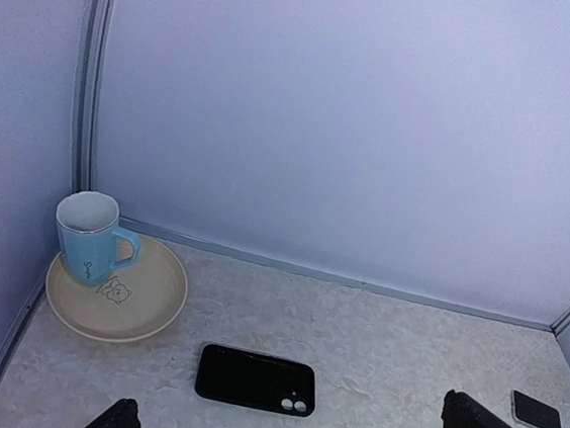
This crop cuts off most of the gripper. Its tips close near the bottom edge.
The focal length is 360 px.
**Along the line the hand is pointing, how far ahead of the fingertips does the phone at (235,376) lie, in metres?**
0.244 metres

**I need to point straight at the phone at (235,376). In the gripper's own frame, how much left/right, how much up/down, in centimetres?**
6.3 centimetres left, 24.8 centimetres down

